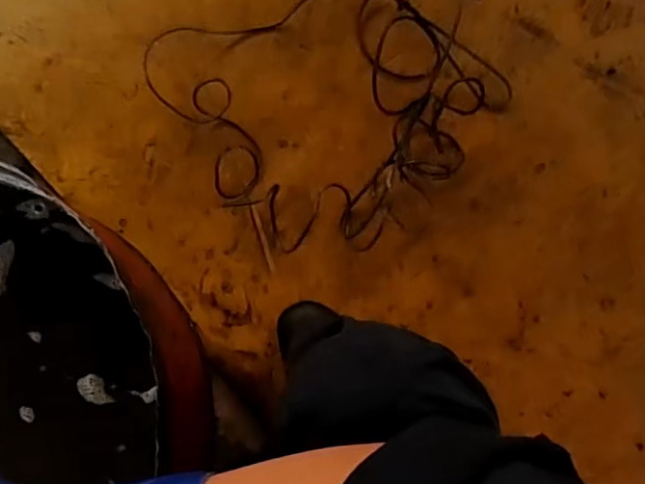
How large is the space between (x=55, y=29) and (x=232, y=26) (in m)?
0.29

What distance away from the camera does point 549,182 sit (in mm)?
876

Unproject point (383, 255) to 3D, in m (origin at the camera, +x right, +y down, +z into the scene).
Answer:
(0.085, 0.020, 0.842)

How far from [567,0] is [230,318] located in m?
0.69

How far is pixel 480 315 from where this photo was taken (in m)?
0.83

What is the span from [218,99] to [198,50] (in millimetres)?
114

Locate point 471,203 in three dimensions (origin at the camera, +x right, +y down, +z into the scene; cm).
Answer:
(21.5, -5.3, 87.2)

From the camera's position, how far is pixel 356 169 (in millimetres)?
878

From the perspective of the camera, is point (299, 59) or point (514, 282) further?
point (299, 59)

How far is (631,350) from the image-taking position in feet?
2.68

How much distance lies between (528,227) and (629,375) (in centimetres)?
24.3

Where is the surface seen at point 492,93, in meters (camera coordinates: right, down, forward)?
(0.245, -0.215, 0.893)

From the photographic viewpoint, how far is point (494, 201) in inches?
34.36

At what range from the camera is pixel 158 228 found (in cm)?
88.4

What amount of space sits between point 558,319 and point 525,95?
330 millimetres

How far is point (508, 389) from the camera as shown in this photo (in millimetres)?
803

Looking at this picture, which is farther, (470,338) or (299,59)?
(299,59)

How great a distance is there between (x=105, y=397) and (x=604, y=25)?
872 millimetres

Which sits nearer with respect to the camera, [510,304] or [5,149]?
[510,304]

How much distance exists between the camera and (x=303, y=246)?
2.801ft

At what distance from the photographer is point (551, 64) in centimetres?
91.2
